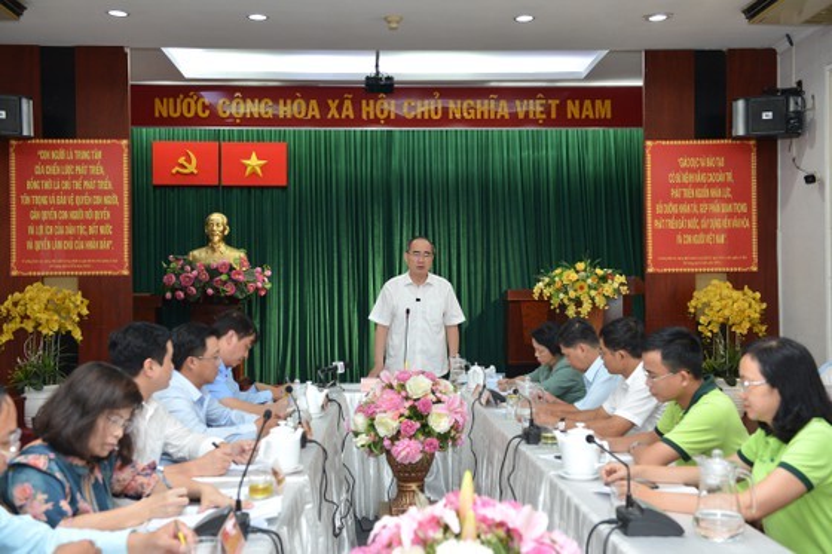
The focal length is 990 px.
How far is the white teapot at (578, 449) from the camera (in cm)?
271.7
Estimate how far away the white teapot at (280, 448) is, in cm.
287.3
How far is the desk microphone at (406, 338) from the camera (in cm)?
549.2
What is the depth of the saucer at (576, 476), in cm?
271.5
